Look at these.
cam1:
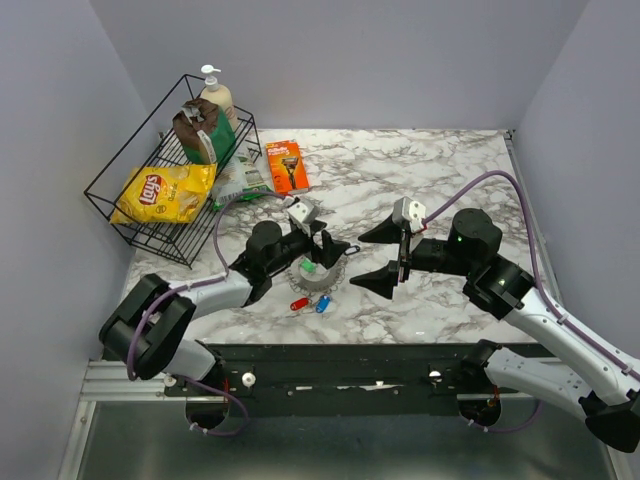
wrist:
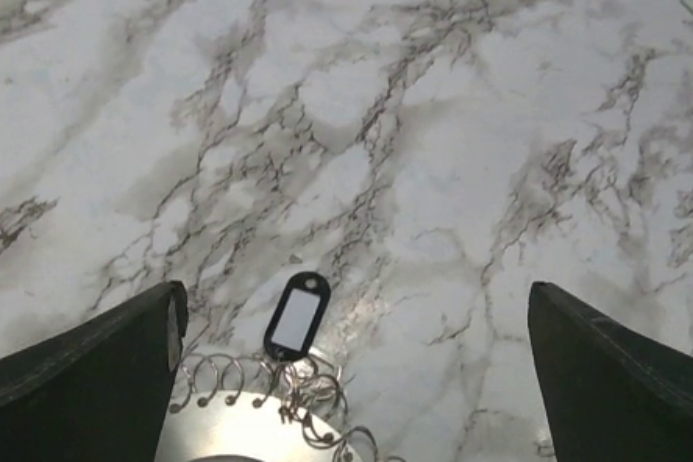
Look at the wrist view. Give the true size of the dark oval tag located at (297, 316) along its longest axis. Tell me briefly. around 48mm
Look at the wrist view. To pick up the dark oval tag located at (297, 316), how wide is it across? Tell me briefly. 21mm wide.
